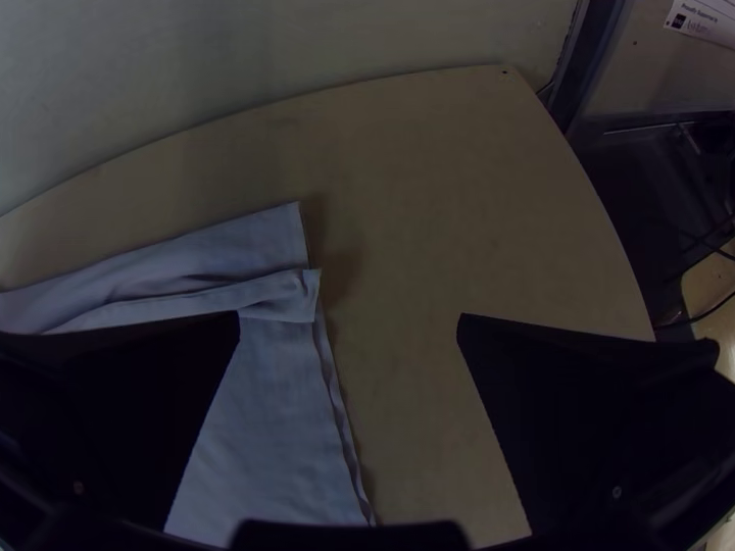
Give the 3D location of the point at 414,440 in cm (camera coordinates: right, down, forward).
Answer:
(3.9, 13.3, 25.8)

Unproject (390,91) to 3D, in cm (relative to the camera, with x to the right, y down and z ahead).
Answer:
(2.9, -21.6, 37.2)

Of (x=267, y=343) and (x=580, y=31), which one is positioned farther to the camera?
(x=580, y=31)

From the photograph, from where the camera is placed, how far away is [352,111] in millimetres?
365

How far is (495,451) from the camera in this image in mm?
249

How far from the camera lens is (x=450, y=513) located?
9.22 inches

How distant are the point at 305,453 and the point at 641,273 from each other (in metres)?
1.480

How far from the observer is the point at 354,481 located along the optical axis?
0.813ft

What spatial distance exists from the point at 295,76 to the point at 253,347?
12.27 inches

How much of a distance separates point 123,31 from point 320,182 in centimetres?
28.5

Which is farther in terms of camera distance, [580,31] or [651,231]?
[651,231]

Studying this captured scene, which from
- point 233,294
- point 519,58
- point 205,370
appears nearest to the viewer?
point 205,370

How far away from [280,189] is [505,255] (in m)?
0.227

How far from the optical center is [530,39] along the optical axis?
14.21 inches

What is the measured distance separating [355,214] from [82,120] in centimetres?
39.4

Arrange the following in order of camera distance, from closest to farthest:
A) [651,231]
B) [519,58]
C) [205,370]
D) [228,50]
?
[205,370] → [228,50] → [519,58] → [651,231]

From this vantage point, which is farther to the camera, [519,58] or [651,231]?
[651,231]

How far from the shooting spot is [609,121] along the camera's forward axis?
1.800ft

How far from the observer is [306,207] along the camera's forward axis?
32.8 centimetres

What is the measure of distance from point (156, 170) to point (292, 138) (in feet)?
0.581

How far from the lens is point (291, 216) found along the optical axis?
30.9cm

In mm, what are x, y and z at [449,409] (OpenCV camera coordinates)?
(66, 109, 264)

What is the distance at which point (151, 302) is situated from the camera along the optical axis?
0.287 metres
